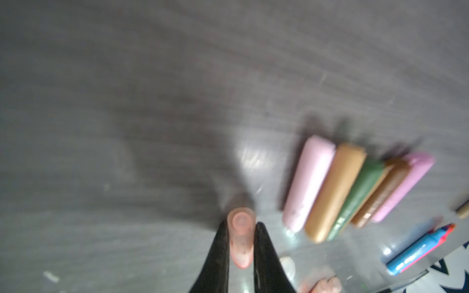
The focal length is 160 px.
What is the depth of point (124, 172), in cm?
6.1
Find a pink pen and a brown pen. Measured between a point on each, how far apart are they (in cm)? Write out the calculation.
Pink pen: pixel (318, 151), depth ≈ 7.0 cm
Brown pen: pixel (399, 166), depth ≈ 10.0 cm
Difference across the image ≈ 6.5 cm
Depth difference = 10.0 - 7.0 = 3.0 cm
Straight-line distance = sqrt(difference across the image^2 + depth difference^2) = sqrt(6.5^2 + 3.0^2) = 7.2 cm
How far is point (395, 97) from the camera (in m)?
0.08
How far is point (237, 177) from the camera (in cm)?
7.9
